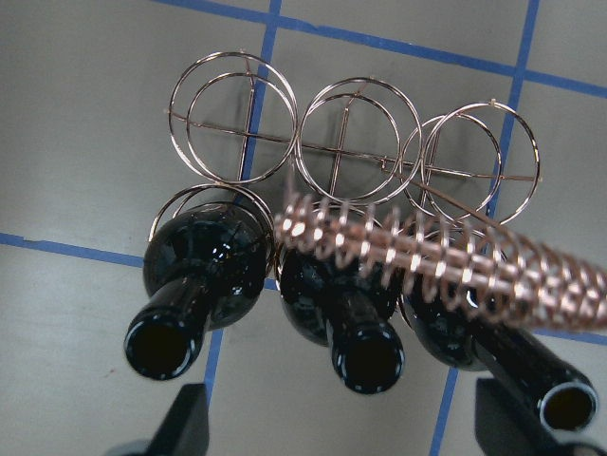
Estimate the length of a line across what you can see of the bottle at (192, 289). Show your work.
Real size ~ 6.3 cm
Endpoints: (144, 279), (254, 304)
Size in the image = sqrt((254 - 144)**2 + (304 - 279)**2) = 113 px
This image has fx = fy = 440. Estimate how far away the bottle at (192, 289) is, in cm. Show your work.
Depth = focal length * real size / size in the image = 440 * 6.3 / 113 = 24.5 cm
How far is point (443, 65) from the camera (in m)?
0.40
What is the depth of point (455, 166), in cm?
41.4
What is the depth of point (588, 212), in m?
0.43
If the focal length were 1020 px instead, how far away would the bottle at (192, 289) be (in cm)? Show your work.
Depth = focal length * real size / size in the image = 1020 * 6.3 / 113 = 56.9 cm
